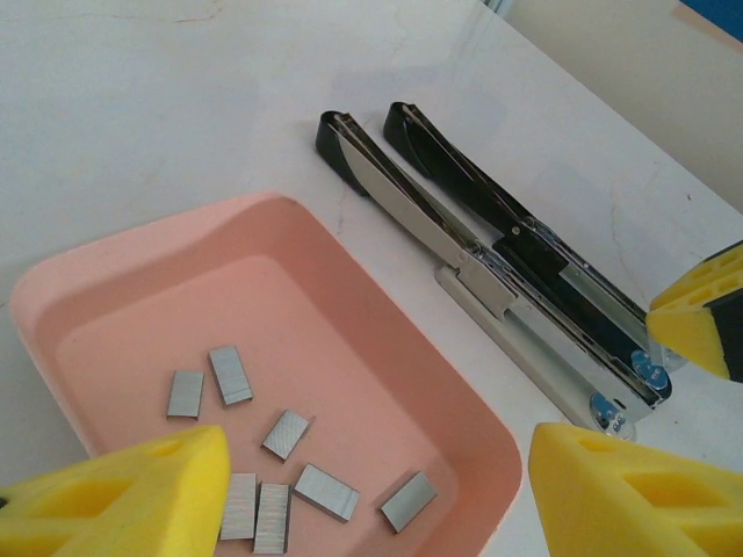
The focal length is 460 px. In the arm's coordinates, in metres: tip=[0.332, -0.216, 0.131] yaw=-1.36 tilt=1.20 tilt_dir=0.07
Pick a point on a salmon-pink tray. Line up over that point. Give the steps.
Salmon-pink tray: pixel (141, 257)
Going straight down, the gripper lands at: (278, 552)
Gap right in the image ≈ -0.080 m
Gap up in the image ≈ 0.102 m
Image right, in the arm's axes = (cos(yaw), sin(yaw)) = (cos(-1.36), sin(-1.36)) = (0.209, -0.978)
Image up, in the arm's axes = (-sin(yaw), cos(yaw)) = (0.978, 0.209)
Move = gap right × image right + gap up × image up = -0.080 × (0.209, -0.978) + 0.102 × (0.978, 0.209) = (0.083, 0.100) m
Target = tip + move = (0.332, -0.216) + (0.083, 0.100) = (0.415, -0.116) m
Length of the move = √(0.083² + 0.100²) = 0.130 m
Lined up before moving (within 0.02 m)? 0.130 ≥ 0.02, so no
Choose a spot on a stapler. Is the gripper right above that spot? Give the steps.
Stapler: pixel (488, 280)
Going straight down, the gripper lands at: (278, 552)
Gap right in the image ≈ 0.102 m
Gap up in the image ≈ 0.147 m
Image right, in the arm's axes = (cos(yaw), sin(yaw)) = (cos(-1.36), sin(-1.36)) = (0.209, -0.978)
Image up, in the arm's axes = (-sin(yaw), cos(yaw)) = (0.978, 0.209)
Move = gap right × image right + gap up × image up = 0.102 × (0.209, -0.978) + 0.147 × (0.978, 0.209) = (0.165, -0.069) m
Target = tip + move = (0.332, -0.216) + (0.165, -0.069) = (0.497, -0.285) m
Length of the move = √(0.165² + (-0.069)²) = 0.179 m
Lined up (within 0.02 m)? 0.179 ≥ 0.02, so no
